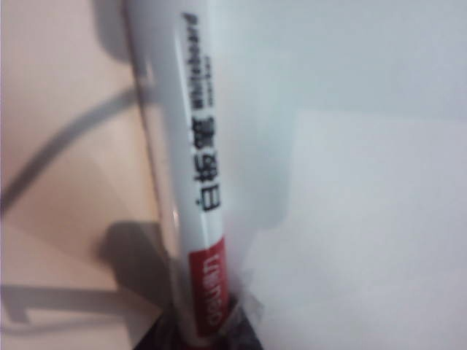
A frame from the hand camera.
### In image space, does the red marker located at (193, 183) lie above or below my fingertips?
above

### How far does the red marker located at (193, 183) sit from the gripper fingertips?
approximately 0.042 m

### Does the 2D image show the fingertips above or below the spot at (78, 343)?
above

